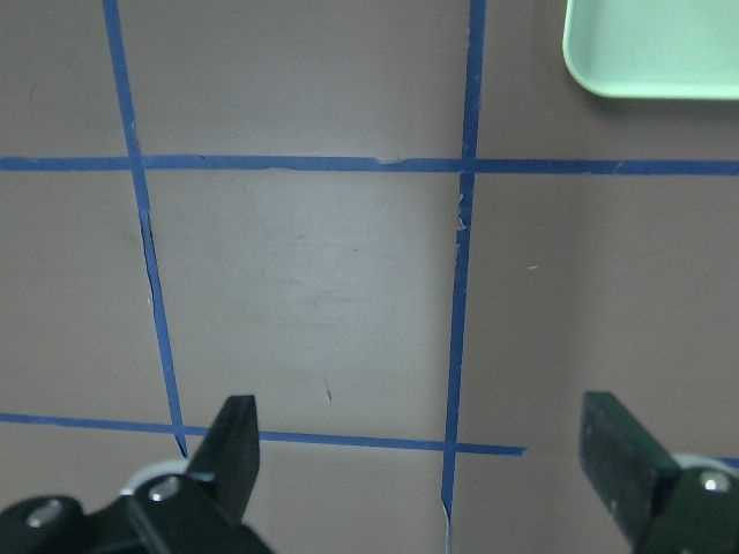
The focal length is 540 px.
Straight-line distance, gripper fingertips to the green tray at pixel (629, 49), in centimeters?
The Euclidean distance from the gripper fingertips to the green tray at pixel (629, 49) is 28.7 cm.
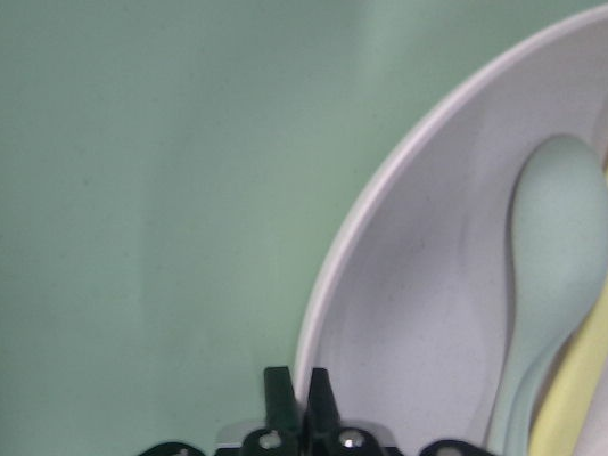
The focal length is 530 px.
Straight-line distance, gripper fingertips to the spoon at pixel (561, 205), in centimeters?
The Euclidean distance from the gripper fingertips to the spoon at pixel (561, 205) is 10.9 cm.
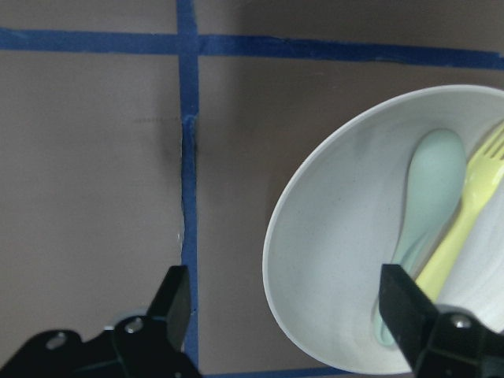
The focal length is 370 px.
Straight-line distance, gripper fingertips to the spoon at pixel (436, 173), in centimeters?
The Euclidean distance from the gripper fingertips to the spoon at pixel (436, 173) is 11.8 cm.
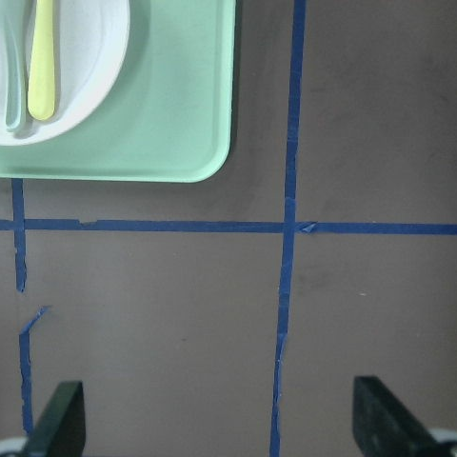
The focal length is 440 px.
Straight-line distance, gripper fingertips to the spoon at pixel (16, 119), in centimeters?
The Euclidean distance from the gripper fingertips to the spoon at pixel (16, 119) is 30.6 cm.
